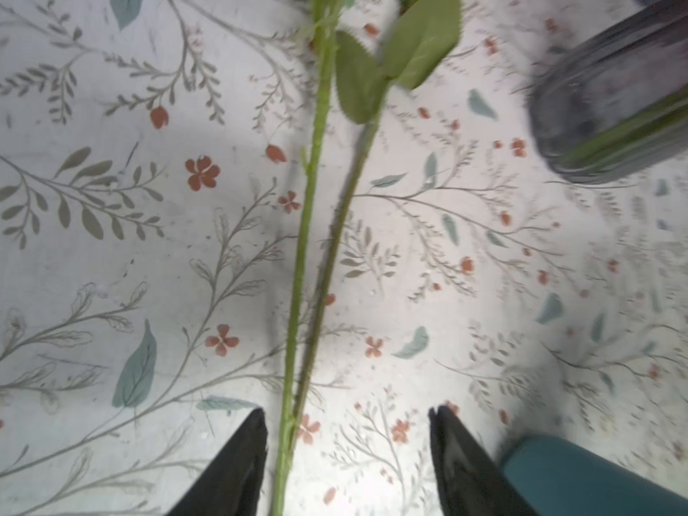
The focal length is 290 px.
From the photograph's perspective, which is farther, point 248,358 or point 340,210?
point 340,210

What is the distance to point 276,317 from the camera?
154mm

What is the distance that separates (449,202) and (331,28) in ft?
0.41

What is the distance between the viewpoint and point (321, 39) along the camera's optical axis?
0.560 feet

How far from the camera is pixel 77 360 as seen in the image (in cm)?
12.4

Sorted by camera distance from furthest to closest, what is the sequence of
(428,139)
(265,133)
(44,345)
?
(428,139)
(265,133)
(44,345)

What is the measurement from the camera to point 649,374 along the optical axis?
266mm

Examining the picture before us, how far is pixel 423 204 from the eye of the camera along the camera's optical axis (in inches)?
7.67

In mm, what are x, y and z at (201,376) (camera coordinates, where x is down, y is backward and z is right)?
(53, -139, -68)

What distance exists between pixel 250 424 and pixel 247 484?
1.3 centimetres

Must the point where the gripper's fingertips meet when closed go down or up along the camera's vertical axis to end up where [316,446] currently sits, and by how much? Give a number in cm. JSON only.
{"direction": "down", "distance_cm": 4.4}

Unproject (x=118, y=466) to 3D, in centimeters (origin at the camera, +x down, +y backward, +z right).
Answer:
(8.3, -12.5, -9.6)

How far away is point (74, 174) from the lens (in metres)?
0.13

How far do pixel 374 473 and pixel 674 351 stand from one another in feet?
1.11

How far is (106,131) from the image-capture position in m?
0.14

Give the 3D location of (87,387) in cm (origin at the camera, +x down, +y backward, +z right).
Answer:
(5.1, -12.4, -10.8)

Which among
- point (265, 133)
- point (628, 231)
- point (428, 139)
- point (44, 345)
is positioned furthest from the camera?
point (628, 231)

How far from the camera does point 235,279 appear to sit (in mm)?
149

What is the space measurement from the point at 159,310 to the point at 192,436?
0.06 meters

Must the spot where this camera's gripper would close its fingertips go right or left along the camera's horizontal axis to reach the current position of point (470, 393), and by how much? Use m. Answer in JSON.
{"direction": "right", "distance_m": 0.083}

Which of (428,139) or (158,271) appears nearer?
(158,271)

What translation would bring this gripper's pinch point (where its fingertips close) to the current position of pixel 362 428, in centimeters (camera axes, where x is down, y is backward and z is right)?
(4.0, -6.9, 0.9)

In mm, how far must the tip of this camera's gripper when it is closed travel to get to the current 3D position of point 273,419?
70

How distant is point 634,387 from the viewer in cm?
25.5

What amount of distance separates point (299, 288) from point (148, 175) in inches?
3.49
